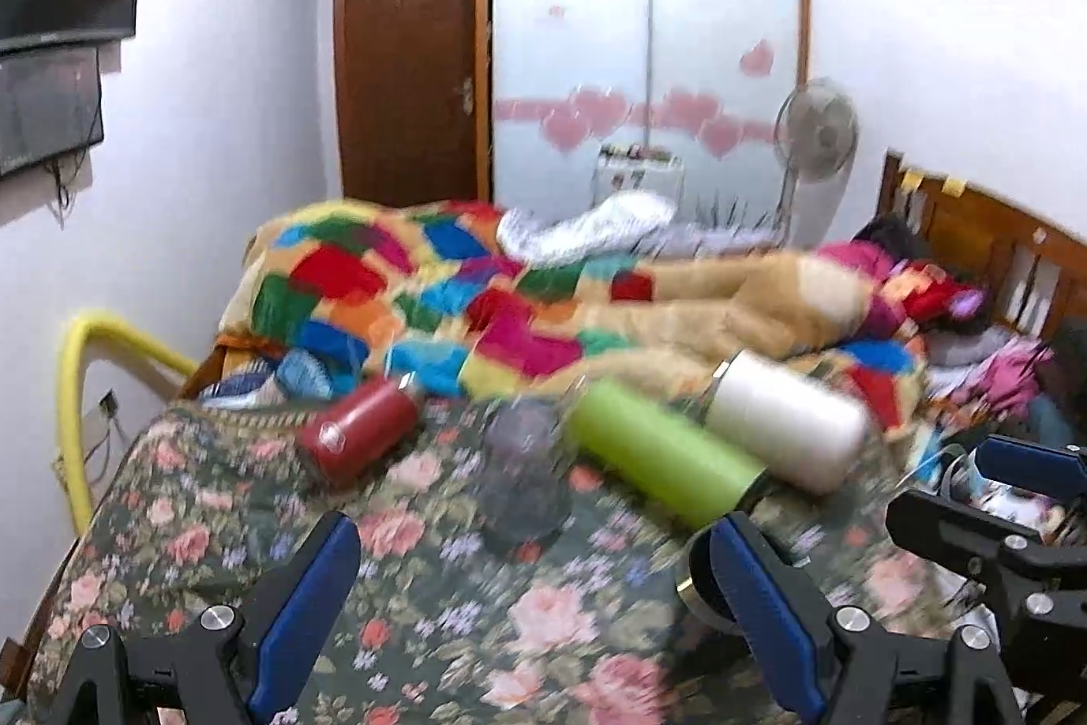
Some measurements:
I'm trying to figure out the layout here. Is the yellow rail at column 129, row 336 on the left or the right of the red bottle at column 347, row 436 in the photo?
left

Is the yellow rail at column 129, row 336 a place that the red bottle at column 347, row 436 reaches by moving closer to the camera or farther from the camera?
farther

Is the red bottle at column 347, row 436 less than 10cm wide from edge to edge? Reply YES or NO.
YES

